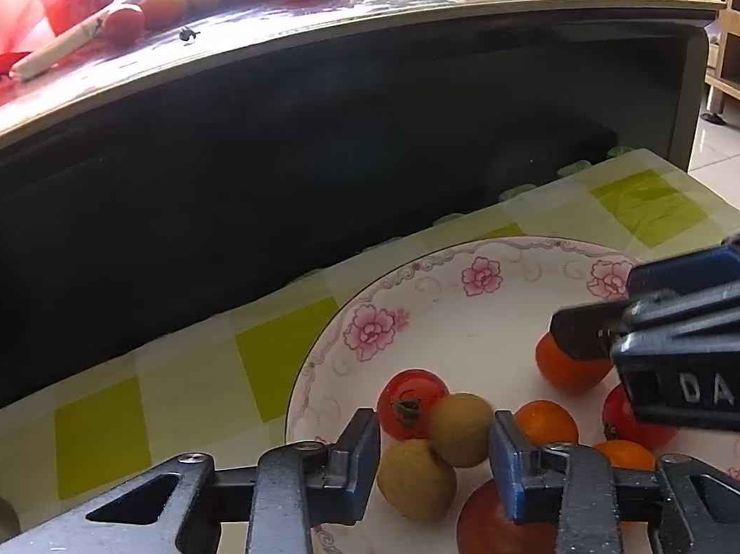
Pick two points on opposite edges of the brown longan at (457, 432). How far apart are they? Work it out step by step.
Actual size ~ 2.5 cm
Endpoints: (453, 466), (464, 393)
Size in pixels = sqrt((464 - 453)**2 + (466 - 393)**2) = 74 px
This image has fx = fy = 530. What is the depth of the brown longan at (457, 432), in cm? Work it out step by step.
Distance = focal length * actual size / size in pixels = 530 * 2.5 / 74 = 17.9 cm
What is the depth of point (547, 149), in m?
0.317
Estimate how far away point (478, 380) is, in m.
0.221
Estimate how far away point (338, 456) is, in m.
0.110
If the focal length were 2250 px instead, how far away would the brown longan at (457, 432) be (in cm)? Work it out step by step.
Distance = focal length * actual size / size in pixels = 2250 * 2.5 / 74 = 76.0 cm
